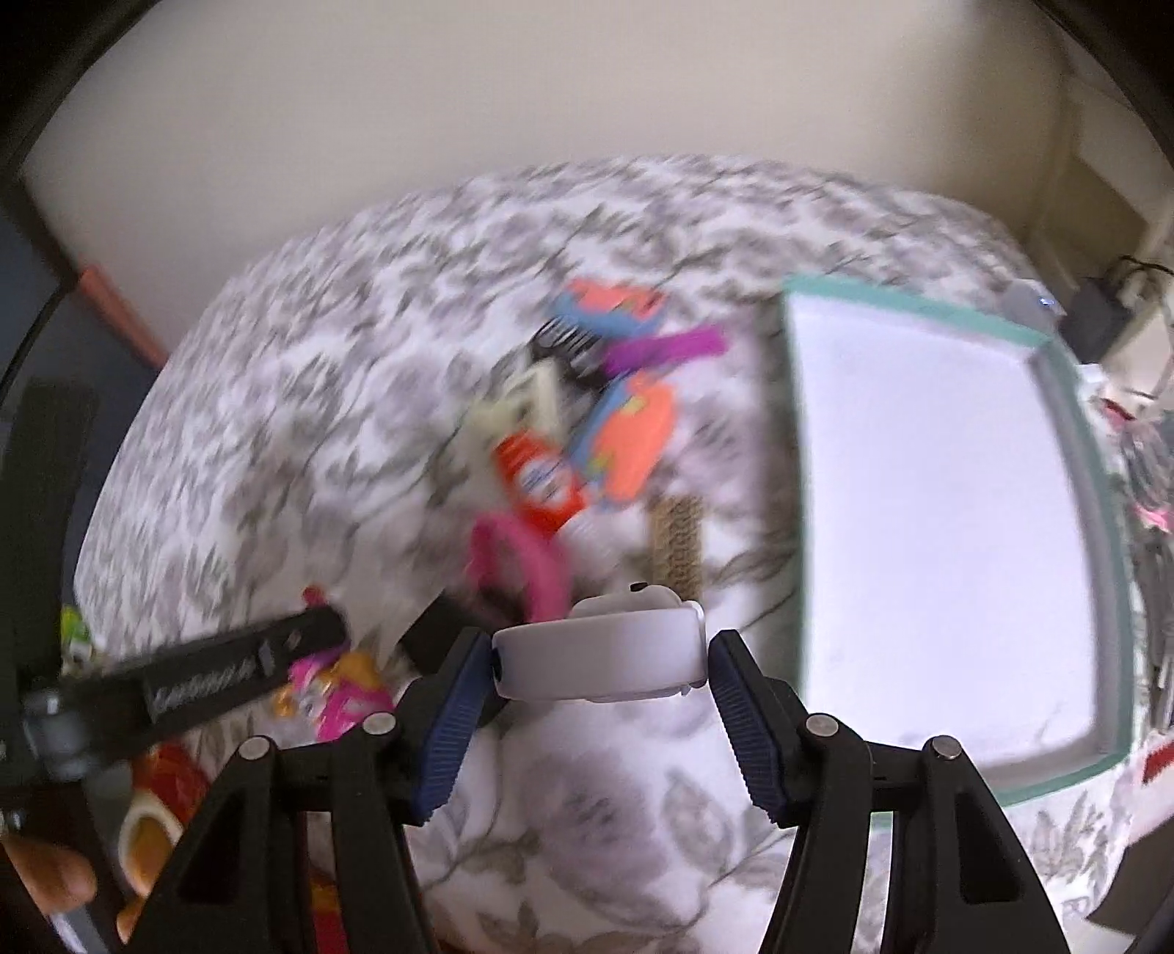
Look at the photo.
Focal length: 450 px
Comparing the white rounded case at (588, 665) and the teal-rimmed white tray at (918, 305), the smaller distance from the camera belongs to the white rounded case.
The distance of the white rounded case at (588, 665) from the teal-rimmed white tray at (918, 305) is about 304mm.
